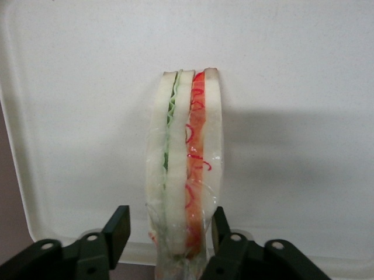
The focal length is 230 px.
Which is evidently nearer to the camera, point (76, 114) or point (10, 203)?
point (76, 114)

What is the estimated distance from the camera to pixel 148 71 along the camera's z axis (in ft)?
0.638

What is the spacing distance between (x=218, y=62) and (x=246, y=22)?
0.119 feet

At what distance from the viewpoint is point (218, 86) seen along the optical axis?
0.177 m

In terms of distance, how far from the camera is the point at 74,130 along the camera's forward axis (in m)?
0.215

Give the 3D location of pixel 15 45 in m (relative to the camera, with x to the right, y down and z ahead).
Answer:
(-0.149, -0.085, 0.196)

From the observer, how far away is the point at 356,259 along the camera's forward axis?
0.766ft

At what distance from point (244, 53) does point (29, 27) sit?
7.16 inches

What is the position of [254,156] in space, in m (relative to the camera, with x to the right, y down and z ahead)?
(0.061, 0.013, 0.209)

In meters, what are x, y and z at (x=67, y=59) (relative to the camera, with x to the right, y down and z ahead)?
(-0.105, -0.073, 0.196)

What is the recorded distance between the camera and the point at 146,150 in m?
0.155

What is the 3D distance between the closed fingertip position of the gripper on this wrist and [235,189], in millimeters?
81

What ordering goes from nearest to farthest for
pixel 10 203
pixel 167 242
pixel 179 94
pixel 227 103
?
pixel 167 242
pixel 179 94
pixel 227 103
pixel 10 203

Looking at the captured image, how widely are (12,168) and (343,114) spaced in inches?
12.70

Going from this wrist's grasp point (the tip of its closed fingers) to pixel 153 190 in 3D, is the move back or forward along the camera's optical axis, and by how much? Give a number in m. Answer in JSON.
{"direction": "back", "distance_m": 0.023}

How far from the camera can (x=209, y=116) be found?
163 millimetres

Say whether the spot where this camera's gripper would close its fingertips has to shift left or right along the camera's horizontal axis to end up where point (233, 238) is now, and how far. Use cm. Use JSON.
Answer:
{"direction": "right", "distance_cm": 3.4}

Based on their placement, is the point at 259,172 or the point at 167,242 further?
the point at 259,172

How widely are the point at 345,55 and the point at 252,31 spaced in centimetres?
7.6

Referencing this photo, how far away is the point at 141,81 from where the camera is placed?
0.197 metres

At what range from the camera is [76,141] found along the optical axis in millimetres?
219

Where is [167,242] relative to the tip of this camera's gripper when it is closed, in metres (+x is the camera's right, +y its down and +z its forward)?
(0.000, 0.005, -0.035)

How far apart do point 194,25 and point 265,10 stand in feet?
0.183

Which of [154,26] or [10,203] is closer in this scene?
[154,26]

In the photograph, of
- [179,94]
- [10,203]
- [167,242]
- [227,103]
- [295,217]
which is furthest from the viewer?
[10,203]

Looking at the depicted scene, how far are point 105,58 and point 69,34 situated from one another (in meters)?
0.035

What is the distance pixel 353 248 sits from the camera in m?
0.230
